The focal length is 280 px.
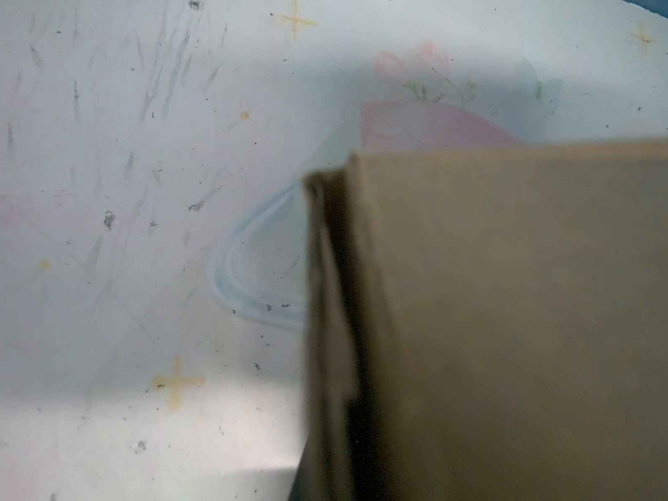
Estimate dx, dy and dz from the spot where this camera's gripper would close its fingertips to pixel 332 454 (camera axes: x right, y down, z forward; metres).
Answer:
(0.003, 0.035, 0.041)

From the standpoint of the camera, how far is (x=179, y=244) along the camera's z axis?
15.1 centimetres

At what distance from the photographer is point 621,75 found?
10.64 inches

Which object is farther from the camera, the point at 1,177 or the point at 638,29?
the point at 638,29

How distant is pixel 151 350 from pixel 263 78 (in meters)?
0.16

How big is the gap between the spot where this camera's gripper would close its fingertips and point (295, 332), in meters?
0.07

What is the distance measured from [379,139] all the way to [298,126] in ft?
0.18

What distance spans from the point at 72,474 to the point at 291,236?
0.15m

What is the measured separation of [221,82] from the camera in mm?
178

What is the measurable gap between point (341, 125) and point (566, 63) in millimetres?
214

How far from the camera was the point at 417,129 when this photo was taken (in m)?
0.20

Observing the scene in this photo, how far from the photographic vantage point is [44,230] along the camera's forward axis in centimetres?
13.8

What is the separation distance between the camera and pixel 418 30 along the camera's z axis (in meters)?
0.23

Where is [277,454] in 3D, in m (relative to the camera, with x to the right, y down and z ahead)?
(-0.029, 0.099, 0.138)

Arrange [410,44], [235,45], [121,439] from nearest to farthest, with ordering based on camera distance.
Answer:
[121,439] < [235,45] < [410,44]

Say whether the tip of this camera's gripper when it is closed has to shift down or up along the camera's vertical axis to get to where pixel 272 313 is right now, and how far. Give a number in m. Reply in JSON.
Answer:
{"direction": "up", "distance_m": 0.025}

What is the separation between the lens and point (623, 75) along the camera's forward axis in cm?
27.1

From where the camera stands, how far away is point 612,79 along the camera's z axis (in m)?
0.27

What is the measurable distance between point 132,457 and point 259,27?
0.790 ft

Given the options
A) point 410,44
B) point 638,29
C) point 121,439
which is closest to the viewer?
point 121,439

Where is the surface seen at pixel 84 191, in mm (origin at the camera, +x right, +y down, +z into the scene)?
(-131, -29, 146)

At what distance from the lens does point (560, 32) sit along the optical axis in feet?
0.86

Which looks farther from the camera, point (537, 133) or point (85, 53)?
point (537, 133)

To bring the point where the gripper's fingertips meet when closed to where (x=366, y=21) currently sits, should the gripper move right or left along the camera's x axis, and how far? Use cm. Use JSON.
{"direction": "right", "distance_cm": 2.6}

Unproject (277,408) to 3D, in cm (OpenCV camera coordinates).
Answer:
(-3.0, 7.9, 14.3)

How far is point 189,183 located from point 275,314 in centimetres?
8.4
